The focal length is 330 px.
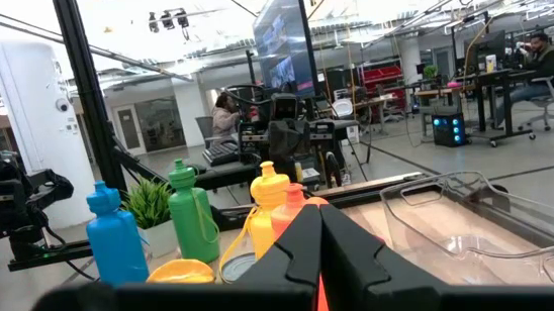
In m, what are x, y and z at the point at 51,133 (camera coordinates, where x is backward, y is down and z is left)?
(-4.014, -0.260, 2.702)

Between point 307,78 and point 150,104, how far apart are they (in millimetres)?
4893

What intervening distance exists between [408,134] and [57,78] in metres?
5.53

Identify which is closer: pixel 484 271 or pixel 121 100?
pixel 484 271

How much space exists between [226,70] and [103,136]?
16.524ft

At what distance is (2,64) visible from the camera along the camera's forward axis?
12.100 ft

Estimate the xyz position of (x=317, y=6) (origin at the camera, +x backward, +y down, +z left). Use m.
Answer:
(-5.137, -2.320, -0.641)

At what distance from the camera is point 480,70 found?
4368 mm

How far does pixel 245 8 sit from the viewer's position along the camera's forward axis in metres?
5.10

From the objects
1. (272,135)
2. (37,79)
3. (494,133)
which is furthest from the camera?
(494,133)

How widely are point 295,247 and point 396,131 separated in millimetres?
6640

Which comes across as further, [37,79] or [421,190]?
[37,79]

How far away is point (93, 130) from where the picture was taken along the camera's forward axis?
0.72 metres

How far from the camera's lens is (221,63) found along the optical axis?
5.48 meters

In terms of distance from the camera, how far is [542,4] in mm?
5153

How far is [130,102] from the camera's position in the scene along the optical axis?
212.27 inches

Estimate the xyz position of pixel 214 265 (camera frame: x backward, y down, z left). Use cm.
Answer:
(-60.6, 20.2, 11.4)

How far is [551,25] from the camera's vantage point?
5.18 meters

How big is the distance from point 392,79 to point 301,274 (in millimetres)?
6180

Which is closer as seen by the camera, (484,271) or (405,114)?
(484,271)

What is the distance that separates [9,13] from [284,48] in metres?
4.22

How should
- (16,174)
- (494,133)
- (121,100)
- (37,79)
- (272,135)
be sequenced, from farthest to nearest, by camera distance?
1. (121,100)
2. (494,133)
3. (37,79)
4. (16,174)
5. (272,135)

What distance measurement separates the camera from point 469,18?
5174 millimetres
